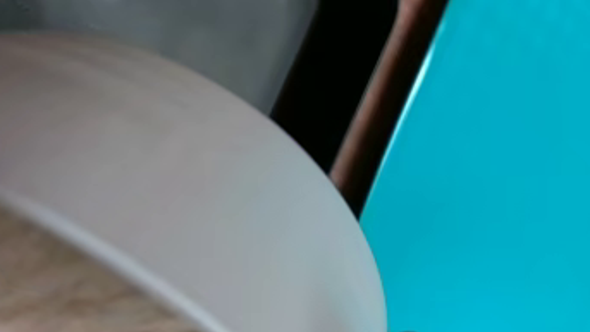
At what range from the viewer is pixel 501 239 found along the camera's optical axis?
1.048 feet

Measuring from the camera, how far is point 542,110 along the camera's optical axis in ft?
1.010

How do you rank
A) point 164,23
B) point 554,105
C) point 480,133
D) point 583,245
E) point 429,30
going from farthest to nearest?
point 583,245 → point 554,105 → point 480,133 → point 429,30 → point 164,23

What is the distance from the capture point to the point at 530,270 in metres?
0.340

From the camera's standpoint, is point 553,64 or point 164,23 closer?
point 164,23

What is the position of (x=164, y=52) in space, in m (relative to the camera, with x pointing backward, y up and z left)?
(-0.205, 0.040, 0.045)

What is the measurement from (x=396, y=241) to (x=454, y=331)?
83mm

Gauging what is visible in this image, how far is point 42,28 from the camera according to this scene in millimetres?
187

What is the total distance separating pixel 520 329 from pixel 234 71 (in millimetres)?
259

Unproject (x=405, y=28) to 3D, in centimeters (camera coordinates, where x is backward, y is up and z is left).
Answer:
(-25.2, 6.3, -5.1)

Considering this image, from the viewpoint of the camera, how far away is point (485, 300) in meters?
0.326

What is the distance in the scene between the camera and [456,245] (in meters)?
0.302

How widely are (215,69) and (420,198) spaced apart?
0.410 ft

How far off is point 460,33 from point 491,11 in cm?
2.4

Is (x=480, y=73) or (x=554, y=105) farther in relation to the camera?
(x=554, y=105)

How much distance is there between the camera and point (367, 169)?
0.261 m

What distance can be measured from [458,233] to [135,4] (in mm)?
198

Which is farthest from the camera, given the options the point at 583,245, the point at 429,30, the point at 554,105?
the point at 583,245

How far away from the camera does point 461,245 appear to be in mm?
304

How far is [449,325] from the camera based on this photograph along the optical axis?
1.036ft

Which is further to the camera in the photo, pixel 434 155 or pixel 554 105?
pixel 554 105

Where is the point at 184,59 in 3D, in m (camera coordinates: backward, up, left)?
(-0.209, 0.038, 0.038)

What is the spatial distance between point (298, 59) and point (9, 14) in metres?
0.098
